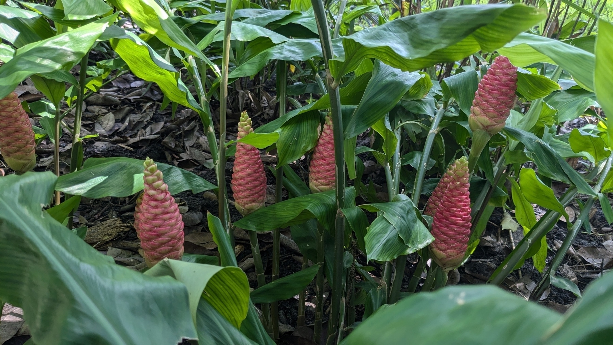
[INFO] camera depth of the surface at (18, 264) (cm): 30.3
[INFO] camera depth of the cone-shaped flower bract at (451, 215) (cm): 46.6
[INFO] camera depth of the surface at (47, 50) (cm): 38.0
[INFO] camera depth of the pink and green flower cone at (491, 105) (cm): 46.4
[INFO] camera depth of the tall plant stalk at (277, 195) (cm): 58.6
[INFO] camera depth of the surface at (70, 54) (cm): 38.3
